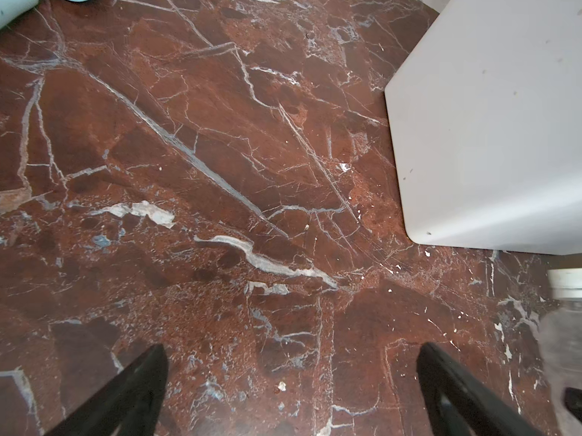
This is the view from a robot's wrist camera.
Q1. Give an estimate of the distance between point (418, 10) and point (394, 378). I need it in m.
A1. Roughly 0.502 metres in a straight line.

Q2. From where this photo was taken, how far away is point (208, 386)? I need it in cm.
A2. That's 17.5 centimetres.

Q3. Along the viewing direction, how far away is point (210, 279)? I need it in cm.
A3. Its depth is about 19.5 centimetres.

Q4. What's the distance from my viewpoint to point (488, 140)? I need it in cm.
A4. 18.8 centimetres from the camera.

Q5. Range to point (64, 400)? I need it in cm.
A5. Depth: 15.1 centimetres.

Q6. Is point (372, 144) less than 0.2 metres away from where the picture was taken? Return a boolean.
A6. False

